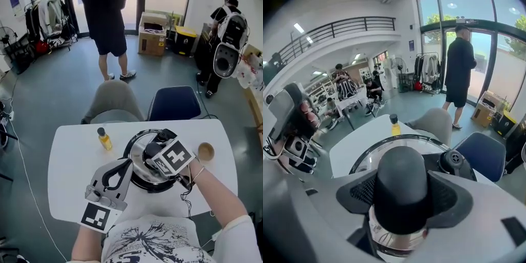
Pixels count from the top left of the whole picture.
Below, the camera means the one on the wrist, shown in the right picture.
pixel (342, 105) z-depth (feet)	6
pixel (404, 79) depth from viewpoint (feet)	14
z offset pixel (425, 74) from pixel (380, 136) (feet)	7
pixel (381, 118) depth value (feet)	3
